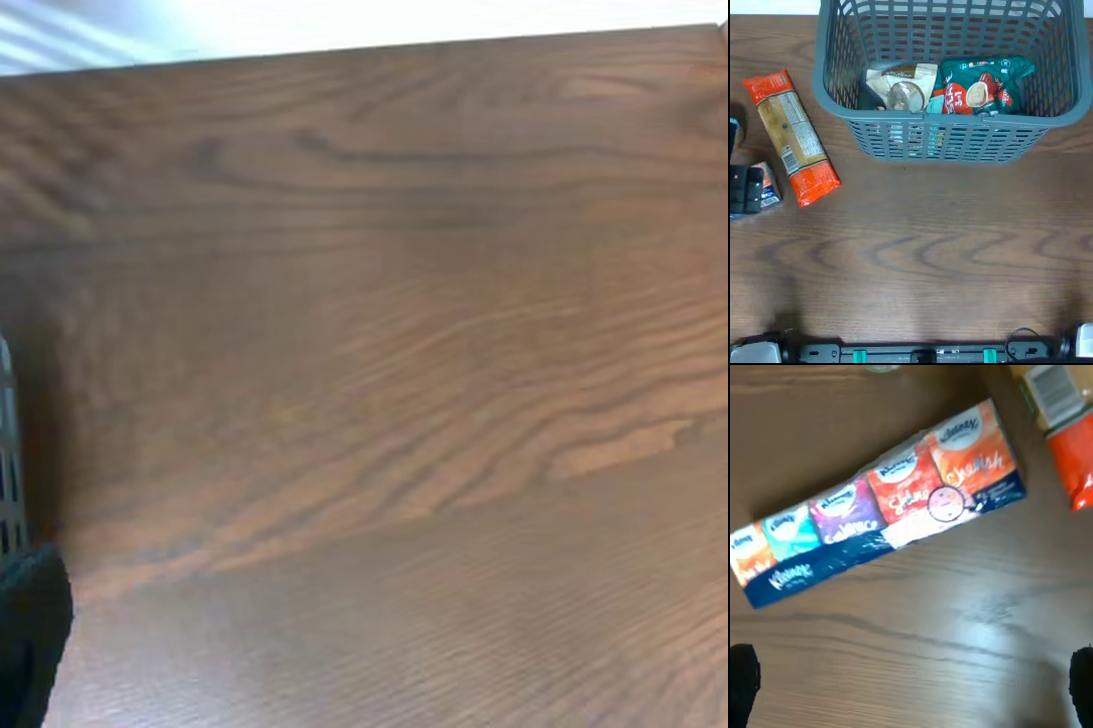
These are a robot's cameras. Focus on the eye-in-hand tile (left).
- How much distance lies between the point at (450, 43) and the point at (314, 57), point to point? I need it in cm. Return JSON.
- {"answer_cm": 10.9}
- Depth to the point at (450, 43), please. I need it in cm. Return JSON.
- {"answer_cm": 51.9}
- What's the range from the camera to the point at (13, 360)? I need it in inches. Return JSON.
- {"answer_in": 17.1}
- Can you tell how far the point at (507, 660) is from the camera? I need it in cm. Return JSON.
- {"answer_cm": 40.7}
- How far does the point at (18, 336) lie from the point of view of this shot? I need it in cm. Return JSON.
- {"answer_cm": 43.9}
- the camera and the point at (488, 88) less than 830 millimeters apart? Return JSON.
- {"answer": true}
